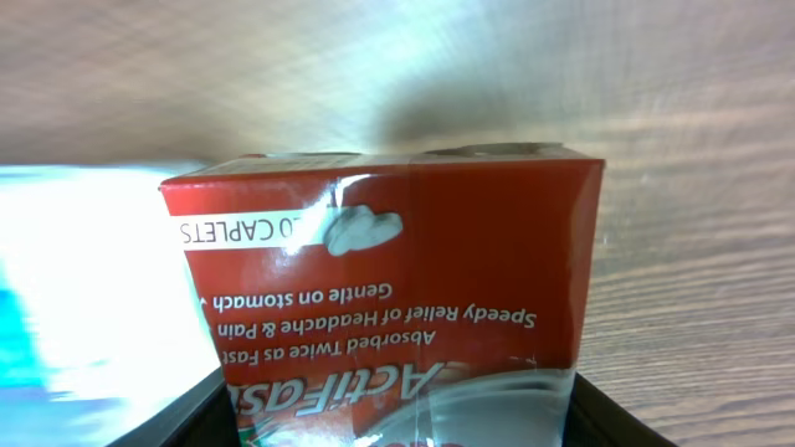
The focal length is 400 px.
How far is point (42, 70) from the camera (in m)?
0.20
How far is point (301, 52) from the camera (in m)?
0.18
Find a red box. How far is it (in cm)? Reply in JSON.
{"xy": [410, 298], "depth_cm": 5.7}
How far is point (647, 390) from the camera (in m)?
0.22
